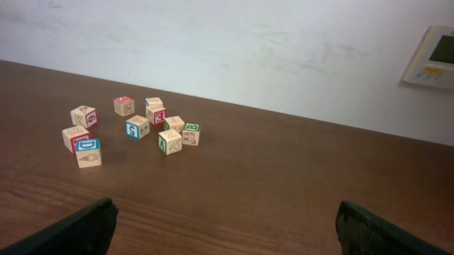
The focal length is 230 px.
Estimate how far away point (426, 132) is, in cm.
59.0
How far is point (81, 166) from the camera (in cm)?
34.0
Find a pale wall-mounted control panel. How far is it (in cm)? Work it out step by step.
Position in the image: (429, 57)
Edges: (427, 30), (427, 86)
Size in pixels = 86 - 30 = 56 px
Physical size ≈ 12.4 cm
Distance from the camera = focal length × physical size / size in pixels = 230 × 12.4 / 56 = 50.9 cm
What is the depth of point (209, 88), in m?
0.625
